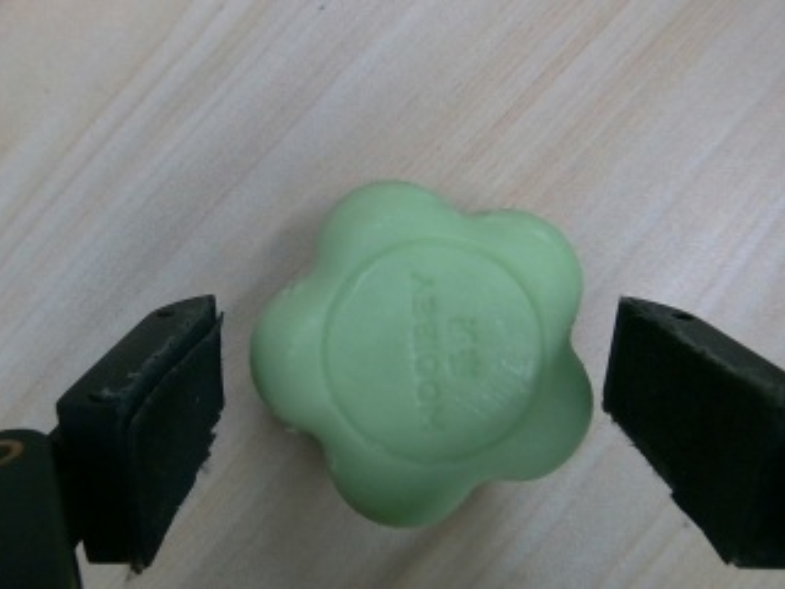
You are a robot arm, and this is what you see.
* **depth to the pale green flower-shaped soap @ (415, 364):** 9 cm
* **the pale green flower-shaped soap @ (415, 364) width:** 6 cm
